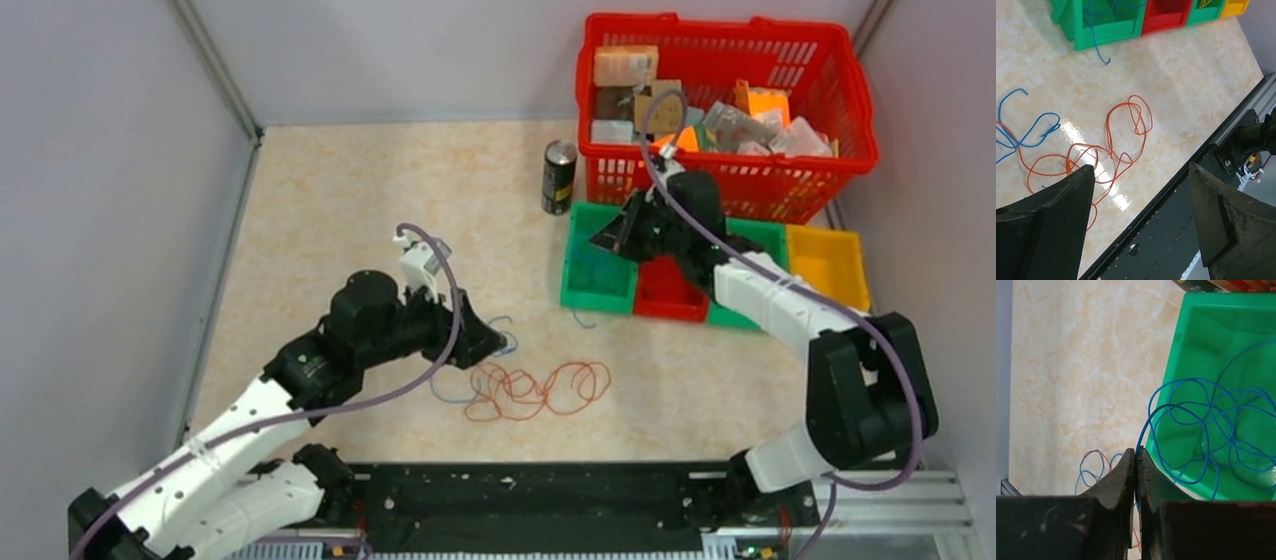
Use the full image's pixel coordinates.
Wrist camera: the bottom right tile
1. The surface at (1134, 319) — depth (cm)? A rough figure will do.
33 centimeters.
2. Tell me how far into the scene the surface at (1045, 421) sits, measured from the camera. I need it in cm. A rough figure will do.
53 centimeters.
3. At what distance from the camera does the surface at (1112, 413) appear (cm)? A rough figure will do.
37 centimeters.
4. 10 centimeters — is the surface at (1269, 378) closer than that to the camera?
No.
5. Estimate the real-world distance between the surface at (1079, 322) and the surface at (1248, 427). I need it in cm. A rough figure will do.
35 centimeters.
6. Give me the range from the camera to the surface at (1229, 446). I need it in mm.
238 millimeters.
